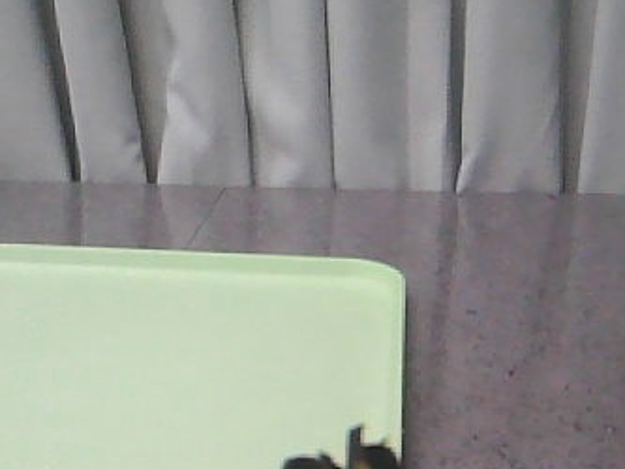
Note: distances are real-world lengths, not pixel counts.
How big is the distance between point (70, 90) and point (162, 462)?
49.8 cm

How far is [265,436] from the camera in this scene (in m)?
0.360

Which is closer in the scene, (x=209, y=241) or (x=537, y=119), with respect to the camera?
(x=209, y=241)

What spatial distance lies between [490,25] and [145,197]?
0.297 m

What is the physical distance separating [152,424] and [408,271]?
0.770ft

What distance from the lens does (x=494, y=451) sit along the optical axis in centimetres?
35.4

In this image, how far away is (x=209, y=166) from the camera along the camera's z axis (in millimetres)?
773

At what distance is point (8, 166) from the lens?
787 millimetres

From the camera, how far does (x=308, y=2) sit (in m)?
0.723

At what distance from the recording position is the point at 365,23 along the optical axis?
2.359 ft

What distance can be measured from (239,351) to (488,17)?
0.382m

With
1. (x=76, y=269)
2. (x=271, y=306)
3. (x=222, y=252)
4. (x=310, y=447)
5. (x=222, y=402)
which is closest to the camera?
(x=310, y=447)

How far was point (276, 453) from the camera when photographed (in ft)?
1.142

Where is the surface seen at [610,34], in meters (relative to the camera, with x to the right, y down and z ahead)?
(0.225, -0.150, 0.704)

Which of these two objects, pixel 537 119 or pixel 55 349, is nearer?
pixel 55 349

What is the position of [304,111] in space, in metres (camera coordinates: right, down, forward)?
(-0.006, -0.099, 0.750)

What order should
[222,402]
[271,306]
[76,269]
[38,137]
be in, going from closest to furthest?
1. [222,402]
2. [271,306]
3. [76,269]
4. [38,137]

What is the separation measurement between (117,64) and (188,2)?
0.079 m

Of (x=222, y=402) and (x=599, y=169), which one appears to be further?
(x=599, y=169)

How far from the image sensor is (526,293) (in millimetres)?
527

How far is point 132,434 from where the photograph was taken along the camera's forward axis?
0.361 metres

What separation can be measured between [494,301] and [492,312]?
0.056ft

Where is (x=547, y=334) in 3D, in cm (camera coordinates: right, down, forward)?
(12.0, 5.1, 46.8)
